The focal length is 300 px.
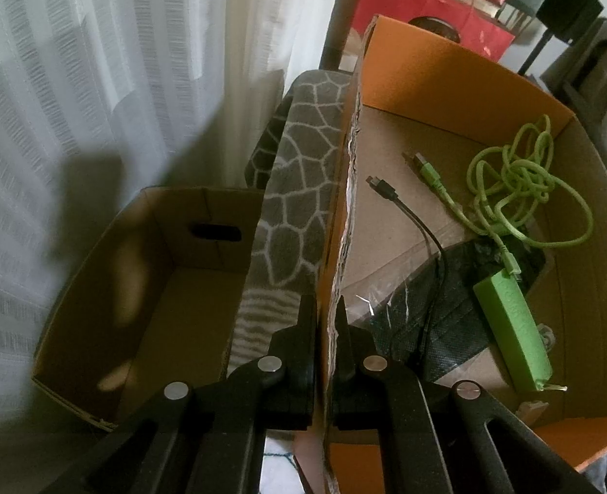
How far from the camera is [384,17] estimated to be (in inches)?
7.00

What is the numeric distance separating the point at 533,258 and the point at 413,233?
5.07 inches

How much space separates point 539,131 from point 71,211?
484mm

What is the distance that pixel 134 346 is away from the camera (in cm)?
36.7

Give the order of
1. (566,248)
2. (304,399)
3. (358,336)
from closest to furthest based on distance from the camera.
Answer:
(304,399)
(358,336)
(566,248)

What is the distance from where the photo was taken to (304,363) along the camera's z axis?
84 mm

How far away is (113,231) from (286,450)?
1.015ft

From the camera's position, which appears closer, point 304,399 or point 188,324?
point 304,399

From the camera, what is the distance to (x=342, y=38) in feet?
1.650

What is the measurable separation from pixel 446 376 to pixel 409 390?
5.07 inches

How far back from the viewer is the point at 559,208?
22.3 centimetres

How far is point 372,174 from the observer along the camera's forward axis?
0.224m

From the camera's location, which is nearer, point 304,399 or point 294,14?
point 304,399

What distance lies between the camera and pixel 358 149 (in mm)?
232

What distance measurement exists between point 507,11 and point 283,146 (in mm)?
1079

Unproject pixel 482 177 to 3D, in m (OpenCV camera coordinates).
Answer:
(0.156, -0.059, 0.225)

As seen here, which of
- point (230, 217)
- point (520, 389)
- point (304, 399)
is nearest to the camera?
point (304, 399)

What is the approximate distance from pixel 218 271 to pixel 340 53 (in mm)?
492

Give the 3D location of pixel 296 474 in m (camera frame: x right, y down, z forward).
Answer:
(-0.006, 0.130, 0.136)

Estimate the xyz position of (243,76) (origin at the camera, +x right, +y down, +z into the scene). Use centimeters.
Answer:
(-6.6, -17.9, 27.8)

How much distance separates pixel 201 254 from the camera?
43.5 centimetres

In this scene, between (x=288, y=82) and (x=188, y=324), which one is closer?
(x=288, y=82)

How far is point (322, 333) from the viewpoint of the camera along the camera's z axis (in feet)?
0.320
